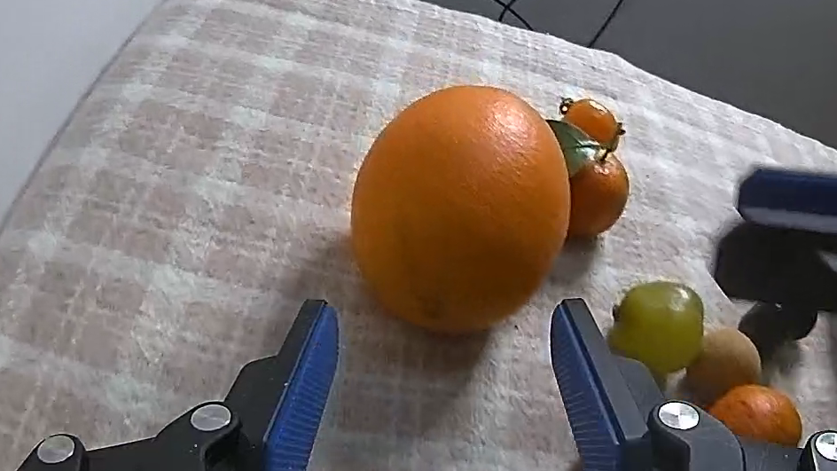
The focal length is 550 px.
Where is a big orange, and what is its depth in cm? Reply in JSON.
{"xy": [460, 208], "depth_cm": 13.5}
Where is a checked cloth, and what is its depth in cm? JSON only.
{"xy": [145, 222], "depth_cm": 15.9}
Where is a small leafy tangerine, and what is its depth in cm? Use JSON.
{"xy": [597, 193], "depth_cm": 19.7}
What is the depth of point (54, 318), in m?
0.125
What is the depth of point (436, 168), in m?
0.138
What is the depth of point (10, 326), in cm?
11.8
